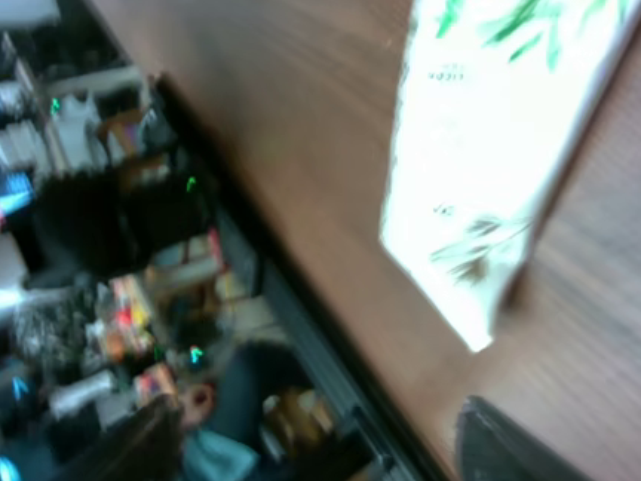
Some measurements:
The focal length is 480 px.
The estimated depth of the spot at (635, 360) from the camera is 16 cm.
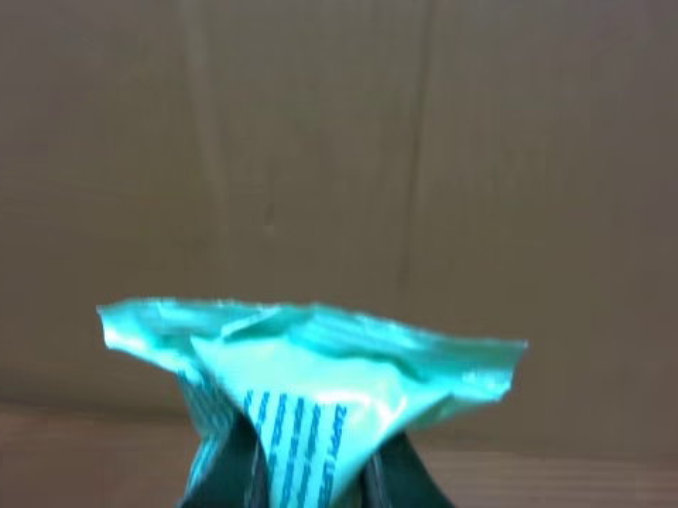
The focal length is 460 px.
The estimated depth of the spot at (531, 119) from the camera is 29 cm.
